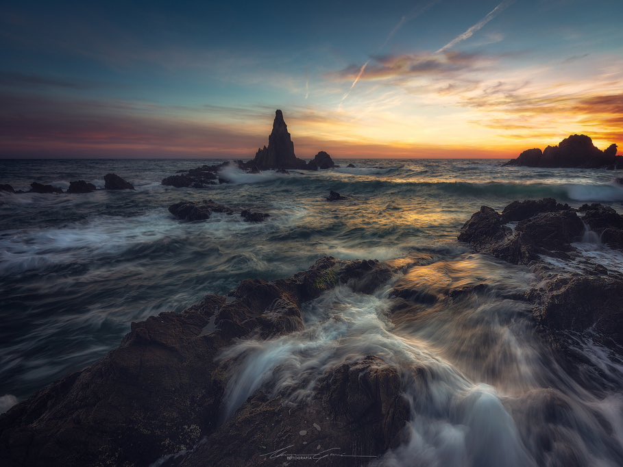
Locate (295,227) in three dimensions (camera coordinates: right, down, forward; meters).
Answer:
(-0.81, -0.29, 13.72)

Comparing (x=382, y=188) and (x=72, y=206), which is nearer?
(x=72, y=206)

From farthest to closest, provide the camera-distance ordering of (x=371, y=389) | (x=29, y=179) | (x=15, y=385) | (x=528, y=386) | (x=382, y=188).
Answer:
(x=29, y=179), (x=382, y=188), (x=15, y=385), (x=528, y=386), (x=371, y=389)

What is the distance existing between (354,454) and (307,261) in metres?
6.75

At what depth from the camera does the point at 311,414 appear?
117 inches

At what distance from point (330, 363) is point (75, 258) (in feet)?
33.7

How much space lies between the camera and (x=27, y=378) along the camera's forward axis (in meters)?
4.58

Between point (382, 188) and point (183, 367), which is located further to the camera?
point (382, 188)

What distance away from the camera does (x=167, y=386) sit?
344cm

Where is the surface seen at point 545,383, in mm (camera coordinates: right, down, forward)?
(3175, 2036, 3648)

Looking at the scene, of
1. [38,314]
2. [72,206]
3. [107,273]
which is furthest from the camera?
[72,206]

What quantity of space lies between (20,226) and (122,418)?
16443 millimetres

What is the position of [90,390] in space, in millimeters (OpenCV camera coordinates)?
(-2455, 1751, 3126)

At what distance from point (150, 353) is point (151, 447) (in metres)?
1.07

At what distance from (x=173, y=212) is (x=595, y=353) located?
18.0 m

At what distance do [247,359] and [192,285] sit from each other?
437 centimetres

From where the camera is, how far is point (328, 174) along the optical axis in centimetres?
5028

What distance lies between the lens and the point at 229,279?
8.03 meters

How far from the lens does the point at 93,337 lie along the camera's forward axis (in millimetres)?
5585

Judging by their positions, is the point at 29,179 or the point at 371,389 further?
the point at 29,179

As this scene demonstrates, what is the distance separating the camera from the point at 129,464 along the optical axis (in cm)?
287

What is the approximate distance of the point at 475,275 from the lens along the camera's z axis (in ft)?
21.6

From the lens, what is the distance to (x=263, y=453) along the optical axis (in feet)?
8.79
